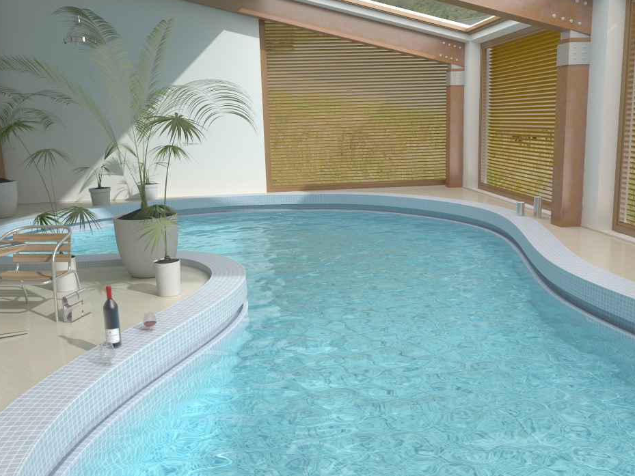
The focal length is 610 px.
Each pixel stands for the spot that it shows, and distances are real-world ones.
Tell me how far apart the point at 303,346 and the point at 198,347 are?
34.6 inches

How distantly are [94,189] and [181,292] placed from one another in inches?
270

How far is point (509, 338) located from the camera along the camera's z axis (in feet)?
16.7

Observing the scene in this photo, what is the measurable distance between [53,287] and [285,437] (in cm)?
257

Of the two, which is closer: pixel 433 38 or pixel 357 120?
pixel 433 38

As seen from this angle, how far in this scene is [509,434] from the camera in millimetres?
3568

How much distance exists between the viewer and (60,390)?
11.7 feet

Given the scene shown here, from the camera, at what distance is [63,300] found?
5.04 meters

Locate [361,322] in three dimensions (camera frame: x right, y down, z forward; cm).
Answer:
(40, 78, 558)

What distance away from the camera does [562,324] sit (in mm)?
5380

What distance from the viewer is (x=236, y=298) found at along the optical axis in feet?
18.5

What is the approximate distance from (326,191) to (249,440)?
32.9ft

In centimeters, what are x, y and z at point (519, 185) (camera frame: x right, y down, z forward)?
(588, -153, 1760)

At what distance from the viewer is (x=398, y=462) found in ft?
10.9

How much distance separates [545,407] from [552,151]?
14.4 metres

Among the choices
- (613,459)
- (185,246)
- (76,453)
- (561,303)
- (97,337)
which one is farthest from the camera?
(185,246)

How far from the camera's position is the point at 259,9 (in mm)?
12216

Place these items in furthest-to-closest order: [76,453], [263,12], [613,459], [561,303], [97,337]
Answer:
[263,12]
[561,303]
[97,337]
[76,453]
[613,459]

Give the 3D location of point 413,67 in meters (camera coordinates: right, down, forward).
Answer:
(2.15, -3.81, 13.53)

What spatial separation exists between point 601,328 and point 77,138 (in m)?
10.9

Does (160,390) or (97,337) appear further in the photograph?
(97,337)

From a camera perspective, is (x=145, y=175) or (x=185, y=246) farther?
(x=145, y=175)

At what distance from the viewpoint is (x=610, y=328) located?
5223 mm
